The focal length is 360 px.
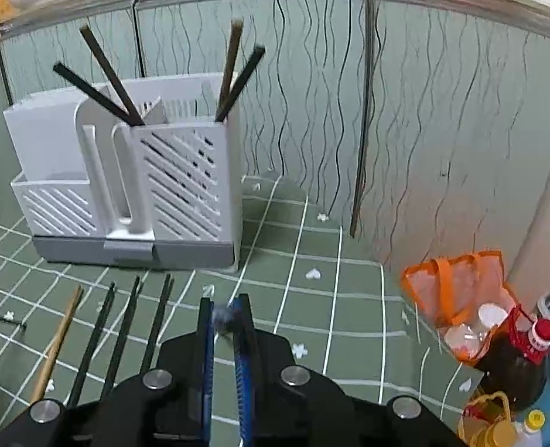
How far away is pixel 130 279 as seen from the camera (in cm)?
35.0

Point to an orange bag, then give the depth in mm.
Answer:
(458, 280), 626 mm

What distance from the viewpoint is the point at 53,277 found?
0.343 metres

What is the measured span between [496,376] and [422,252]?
1.147 feet

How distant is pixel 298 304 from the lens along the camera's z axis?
1.102 feet

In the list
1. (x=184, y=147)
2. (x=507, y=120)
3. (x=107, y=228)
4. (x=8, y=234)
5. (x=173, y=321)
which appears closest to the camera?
(x=184, y=147)

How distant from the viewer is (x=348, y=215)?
2.500 ft

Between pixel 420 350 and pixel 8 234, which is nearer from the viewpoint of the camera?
pixel 420 350

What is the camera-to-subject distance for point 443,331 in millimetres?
599

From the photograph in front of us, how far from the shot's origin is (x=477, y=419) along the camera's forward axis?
0.401 meters

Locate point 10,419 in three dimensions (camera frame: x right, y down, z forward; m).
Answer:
(-0.211, 0.166, 0.205)

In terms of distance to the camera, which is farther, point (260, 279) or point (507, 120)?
point (507, 120)

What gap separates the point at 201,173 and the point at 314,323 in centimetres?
16.5

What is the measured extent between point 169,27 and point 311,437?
71.2cm

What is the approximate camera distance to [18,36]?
63.3cm

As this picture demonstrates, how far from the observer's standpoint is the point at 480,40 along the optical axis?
495mm

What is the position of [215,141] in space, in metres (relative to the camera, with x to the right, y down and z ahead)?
(-0.046, -0.065, 0.278)

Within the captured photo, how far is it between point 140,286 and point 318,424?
0.312 meters
